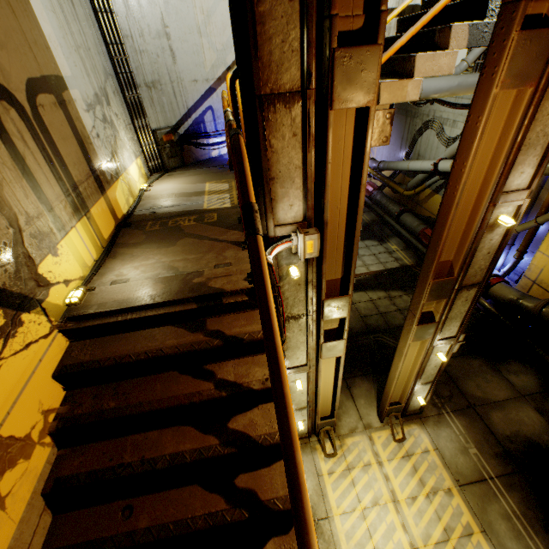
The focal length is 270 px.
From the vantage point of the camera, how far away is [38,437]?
2.13 meters

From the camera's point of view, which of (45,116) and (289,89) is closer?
(289,89)

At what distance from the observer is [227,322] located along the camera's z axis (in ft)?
8.77

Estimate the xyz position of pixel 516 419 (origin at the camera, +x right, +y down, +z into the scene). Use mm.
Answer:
(6245, 3725, 7074)

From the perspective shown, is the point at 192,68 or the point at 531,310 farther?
the point at 531,310

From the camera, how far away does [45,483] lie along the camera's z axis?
2.12 metres

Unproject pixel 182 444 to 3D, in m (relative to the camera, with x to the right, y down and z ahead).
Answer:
(-0.76, 1.41, 2.27)

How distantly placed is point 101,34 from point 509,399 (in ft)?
40.2

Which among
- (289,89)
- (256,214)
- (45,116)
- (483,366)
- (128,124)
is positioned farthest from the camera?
(483,366)

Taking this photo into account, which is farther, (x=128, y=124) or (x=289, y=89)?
(x=128, y=124)

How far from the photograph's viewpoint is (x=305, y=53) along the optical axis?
241 centimetres

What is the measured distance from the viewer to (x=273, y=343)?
1339mm

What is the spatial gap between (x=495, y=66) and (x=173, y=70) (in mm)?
5483

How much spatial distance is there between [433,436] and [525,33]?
7.85 meters

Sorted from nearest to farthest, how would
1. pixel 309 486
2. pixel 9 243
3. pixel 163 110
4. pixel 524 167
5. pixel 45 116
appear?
pixel 9 243, pixel 45 116, pixel 524 167, pixel 163 110, pixel 309 486

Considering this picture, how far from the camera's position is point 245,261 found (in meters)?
3.06

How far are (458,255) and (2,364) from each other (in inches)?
210

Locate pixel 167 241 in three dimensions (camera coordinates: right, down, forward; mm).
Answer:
(-1385, -428, 3561)

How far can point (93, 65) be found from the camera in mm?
4129

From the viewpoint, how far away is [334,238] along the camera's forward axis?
3.78 metres

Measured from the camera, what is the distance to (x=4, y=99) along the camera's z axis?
234 centimetres

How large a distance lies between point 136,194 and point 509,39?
17.6 ft

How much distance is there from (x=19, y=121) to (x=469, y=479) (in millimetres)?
9688
